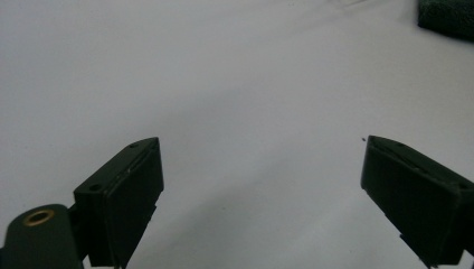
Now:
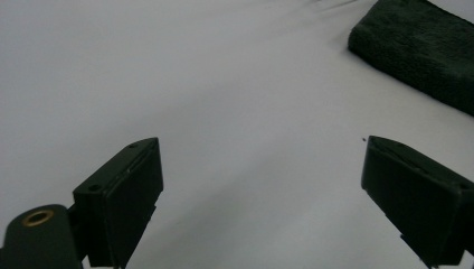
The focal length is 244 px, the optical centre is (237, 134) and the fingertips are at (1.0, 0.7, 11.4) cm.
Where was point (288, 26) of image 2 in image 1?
[312, 22]
